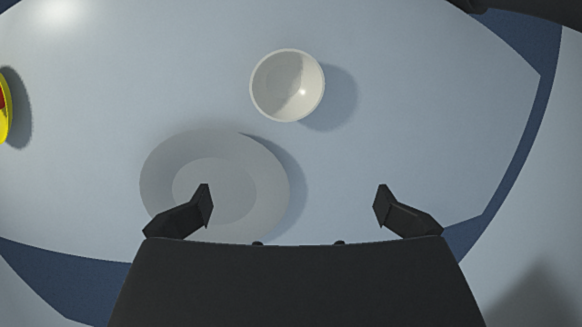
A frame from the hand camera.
Input: How close are the fingertips to the surface at <193, 187>, distance-wise?
(1) 232 mm (2) 136 mm
Output: 1
Input: Estimate how far from the lens the bowl at <286, 84> is.
(1) 267 mm (2) 120 mm (3) 81 mm (4) 179 mm
Output: 1
Input: How far ahead along the tool axis is the plate at <230, 178> from the TCP?
(1) 155 mm (2) 220 mm (3) 313 mm (4) 109 mm
Output: 1
Input: how far left-right is the plate at <230, 178> relative to the hand
(1) 87 mm to the right (2) 87 mm to the left
Output: 2
Input: So if I just push forward from here, do I pass within 13 mm of the bowl at <286, 84>?
(1) No (2) Yes
Output: 1
Input: teleop check: sideways distance from claw to the surface at <165, 19>?
(1) 143 mm to the right (2) 143 mm to the left
Output: 2
